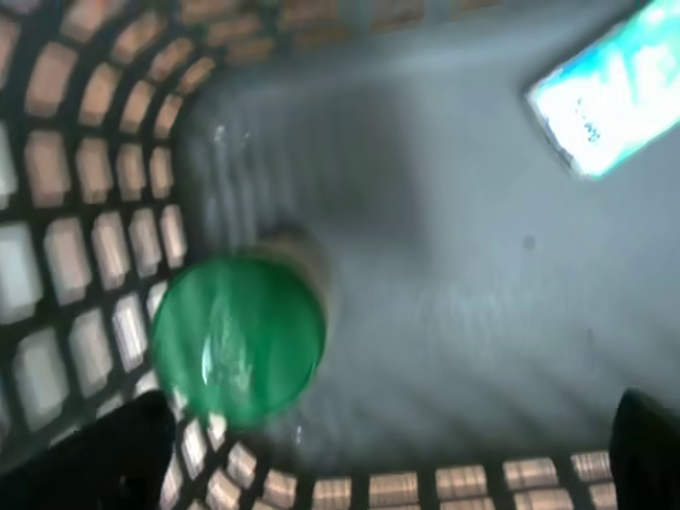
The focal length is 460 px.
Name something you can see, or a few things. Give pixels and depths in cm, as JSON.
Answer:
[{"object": "teal-and-white flat packet", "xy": [632, 87], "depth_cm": 19.6}]

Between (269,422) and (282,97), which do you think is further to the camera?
(269,422)

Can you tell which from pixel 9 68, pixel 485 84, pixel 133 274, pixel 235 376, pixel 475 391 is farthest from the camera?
pixel 475 391

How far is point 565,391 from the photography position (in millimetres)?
249

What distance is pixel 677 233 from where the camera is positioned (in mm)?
231

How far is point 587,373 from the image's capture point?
0.246 m

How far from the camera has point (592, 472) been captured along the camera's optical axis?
22.6 centimetres

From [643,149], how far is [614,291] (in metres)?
0.076

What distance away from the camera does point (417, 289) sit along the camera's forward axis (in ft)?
0.830

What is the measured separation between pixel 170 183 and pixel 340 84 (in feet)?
0.331

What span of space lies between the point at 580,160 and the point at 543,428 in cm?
15.0

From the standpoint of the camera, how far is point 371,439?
26.8 cm

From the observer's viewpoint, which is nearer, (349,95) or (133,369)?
(133,369)

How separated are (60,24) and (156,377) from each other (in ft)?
0.466

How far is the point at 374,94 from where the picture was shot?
0.239 meters

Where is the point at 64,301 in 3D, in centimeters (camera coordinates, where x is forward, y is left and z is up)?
(16.8, 9.7, -1.6)

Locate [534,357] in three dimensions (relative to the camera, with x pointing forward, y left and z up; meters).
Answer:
(0.249, -0.109, -0.057)

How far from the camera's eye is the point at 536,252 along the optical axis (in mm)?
242
